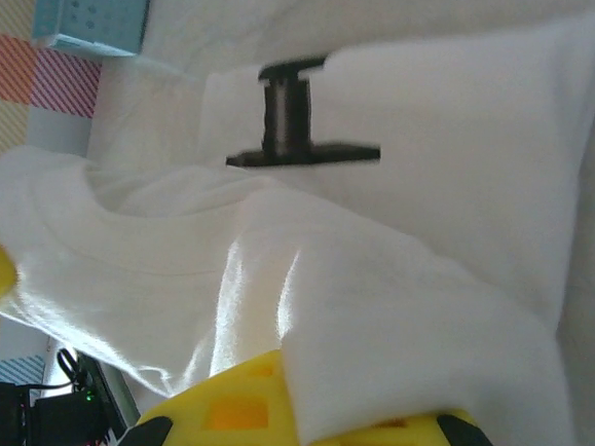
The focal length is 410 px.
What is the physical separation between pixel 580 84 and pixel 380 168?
78 mm

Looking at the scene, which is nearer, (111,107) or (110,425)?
(110,425)

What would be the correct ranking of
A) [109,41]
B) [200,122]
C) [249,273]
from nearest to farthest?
[249,273], [200,122], [109,41]

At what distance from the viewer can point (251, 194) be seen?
140 millimetres

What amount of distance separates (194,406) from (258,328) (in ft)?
0.134

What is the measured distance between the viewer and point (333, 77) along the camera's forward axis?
211 mm

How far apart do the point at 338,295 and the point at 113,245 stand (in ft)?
0.343

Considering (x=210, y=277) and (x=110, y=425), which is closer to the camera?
(x=210, y=277)

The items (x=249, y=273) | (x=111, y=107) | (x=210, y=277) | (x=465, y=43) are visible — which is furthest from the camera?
(x=111, y=107)

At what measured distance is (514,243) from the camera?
13.7cm

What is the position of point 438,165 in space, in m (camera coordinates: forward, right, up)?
(0.162, 0.057, 0.023)

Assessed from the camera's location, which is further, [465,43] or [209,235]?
[465,43]

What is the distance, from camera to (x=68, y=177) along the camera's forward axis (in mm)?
161

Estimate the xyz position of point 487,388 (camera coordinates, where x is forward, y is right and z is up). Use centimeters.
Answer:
(6.9, 3.2, -2.8)

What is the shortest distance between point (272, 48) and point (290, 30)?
0.061 feet

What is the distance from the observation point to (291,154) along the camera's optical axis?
0.220 m

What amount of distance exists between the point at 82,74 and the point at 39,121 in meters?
0.096

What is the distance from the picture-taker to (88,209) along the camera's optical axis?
15.2 centimetres

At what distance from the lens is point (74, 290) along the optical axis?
0.502 ft

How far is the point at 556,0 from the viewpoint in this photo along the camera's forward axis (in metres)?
0.139

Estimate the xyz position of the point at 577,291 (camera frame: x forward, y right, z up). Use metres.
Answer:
(0.129, 0.090, -0.022)

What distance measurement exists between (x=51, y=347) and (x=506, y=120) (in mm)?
807

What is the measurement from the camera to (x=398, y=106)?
0.595ft
